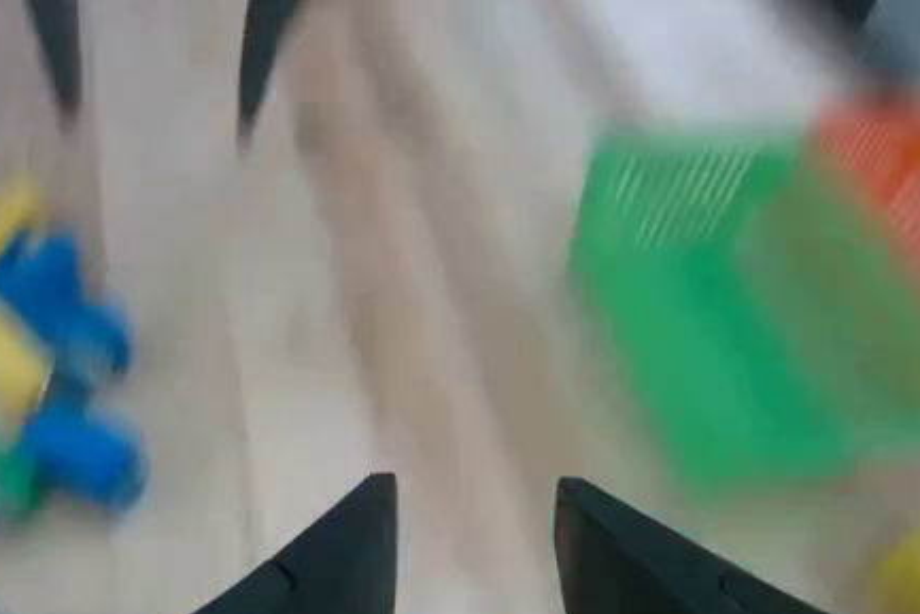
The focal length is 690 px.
[INFO] the green basket camera distance: 0.311 m
[INFO] width of the green basket in scene: 0.120 m
